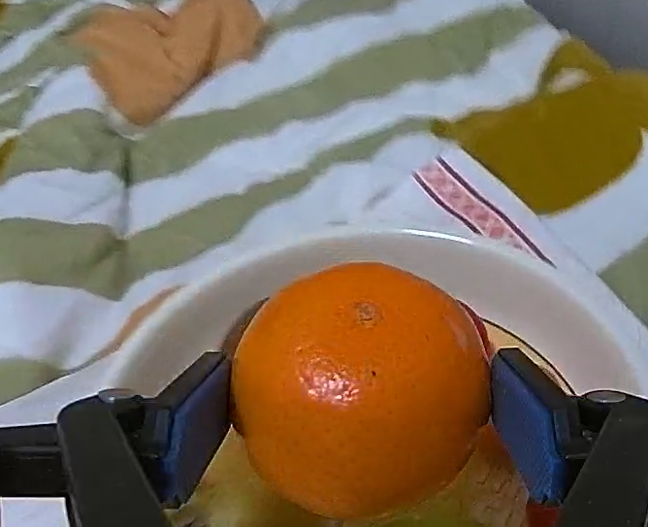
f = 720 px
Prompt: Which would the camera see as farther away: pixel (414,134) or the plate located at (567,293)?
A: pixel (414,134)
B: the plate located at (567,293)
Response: A

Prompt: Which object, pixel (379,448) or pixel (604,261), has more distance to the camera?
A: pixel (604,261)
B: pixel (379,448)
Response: A

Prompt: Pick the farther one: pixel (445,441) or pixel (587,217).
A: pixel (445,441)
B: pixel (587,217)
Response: B

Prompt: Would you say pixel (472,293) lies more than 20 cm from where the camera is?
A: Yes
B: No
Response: A

